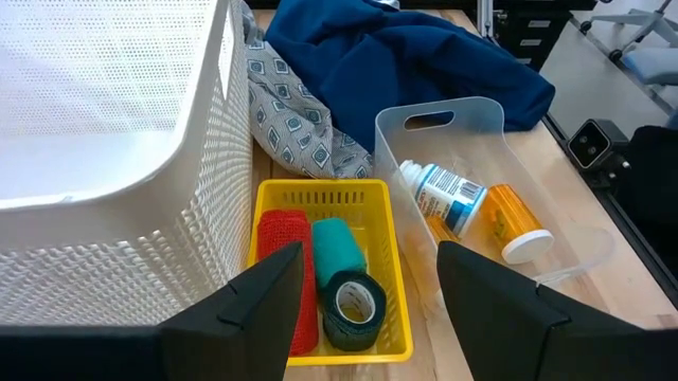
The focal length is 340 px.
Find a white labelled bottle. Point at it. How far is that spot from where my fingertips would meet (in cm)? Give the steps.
Where the fingertips would meet: at (373, 255), depth ~ 11.0 cm
White labelled bottle: at (445, 198), depth ~ 32.0 cm
Ahead = object depth - fingertip depth = 32.0 - 11.0 = 21.0 cm
Right of the fingertips ~ 8.6 cm
Down from the fingertips ~ -1.6 cm
Distance = sqrt(ahead**2 + right**2 + down**2) = sqrt(21.0**2 + 8.6**2 + (-1.6)**2) = 22.7 cm
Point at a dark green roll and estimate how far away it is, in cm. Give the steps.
Position in the image: (353, 306)
Edges: (324, 311), (385, 311)
Size in the image = 385 - 324 = 61 px
Real size ~ 4.3 cm
Distance from the camera = focal length * real size / size in the image = 340 * 4.3 / 61 = 24.0 cm
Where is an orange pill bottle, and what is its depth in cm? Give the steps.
Position in the image: (514, 220)
Edges: (496, 238), (529, 210)
Size in the image = sqrt((529 - 496)**2 + (238 - 210)**2) = 43 px
Real size ~ 4.1 cm
Distance from the camera = focal length * real size / size in the image = 340 * 4.1 / 43 = 32.4 cm
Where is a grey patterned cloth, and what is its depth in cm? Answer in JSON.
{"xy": [291, 116], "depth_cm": 33.0}
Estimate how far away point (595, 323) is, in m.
0.058
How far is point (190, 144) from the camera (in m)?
0.099
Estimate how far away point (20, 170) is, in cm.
34.5
